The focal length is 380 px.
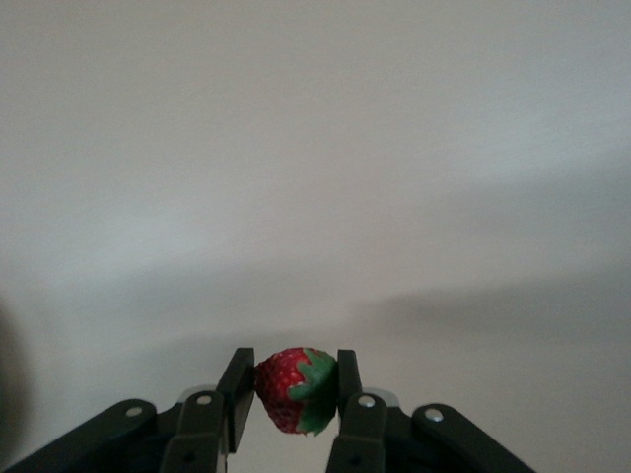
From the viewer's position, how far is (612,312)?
22.2cm

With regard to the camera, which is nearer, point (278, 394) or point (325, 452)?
point (278, 394)

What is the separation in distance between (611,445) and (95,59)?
1.353 feet

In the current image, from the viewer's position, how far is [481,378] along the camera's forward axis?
0.772 ft

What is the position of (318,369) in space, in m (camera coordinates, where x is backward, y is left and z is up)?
(-0.138, 0.000, -0.046)

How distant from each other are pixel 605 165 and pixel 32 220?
380 millimetres

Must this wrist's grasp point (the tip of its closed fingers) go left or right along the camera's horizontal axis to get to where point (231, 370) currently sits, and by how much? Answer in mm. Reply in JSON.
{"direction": "left", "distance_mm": 22}

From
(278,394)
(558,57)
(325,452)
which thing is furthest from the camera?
(325,452)

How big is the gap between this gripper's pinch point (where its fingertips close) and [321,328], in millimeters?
85

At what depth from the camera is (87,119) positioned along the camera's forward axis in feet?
0.869

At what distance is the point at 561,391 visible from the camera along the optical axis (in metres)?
0.229

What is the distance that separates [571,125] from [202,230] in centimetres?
23.5

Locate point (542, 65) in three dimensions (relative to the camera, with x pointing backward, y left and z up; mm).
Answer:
(-219, -130, 101)

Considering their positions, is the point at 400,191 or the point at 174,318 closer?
the point at 400,191

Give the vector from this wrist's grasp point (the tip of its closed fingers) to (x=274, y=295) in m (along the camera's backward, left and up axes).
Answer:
(-0.088, 0.019, 0.026)

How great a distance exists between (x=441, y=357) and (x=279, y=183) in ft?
0.492

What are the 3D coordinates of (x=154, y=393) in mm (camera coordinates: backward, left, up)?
(-271, 117, -109)

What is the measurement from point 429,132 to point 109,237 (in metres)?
0.227

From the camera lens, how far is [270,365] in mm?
143

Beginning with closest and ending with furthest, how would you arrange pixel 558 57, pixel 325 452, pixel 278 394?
pixel 278 394 < pixel 558 57 < pixel 325 452

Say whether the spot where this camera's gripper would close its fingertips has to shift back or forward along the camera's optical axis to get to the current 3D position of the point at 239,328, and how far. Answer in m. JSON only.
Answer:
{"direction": "forward", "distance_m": 0.093}

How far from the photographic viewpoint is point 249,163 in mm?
249

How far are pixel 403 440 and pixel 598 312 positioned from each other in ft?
0.603

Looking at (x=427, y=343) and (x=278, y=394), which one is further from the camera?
(x=427, y=343)

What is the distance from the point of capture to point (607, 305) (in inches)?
8.73

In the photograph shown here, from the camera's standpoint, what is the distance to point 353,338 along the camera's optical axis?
246 millimetres

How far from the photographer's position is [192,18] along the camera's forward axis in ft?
0.816
